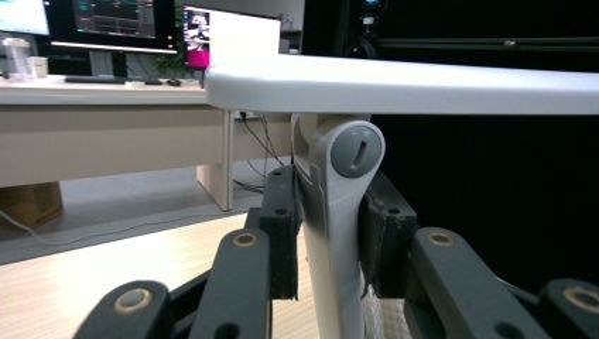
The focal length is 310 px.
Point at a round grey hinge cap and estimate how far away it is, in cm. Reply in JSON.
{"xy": [356, 150], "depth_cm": 7.5}
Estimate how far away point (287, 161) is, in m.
2.00
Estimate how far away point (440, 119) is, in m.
1.23
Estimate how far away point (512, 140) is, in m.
1.04
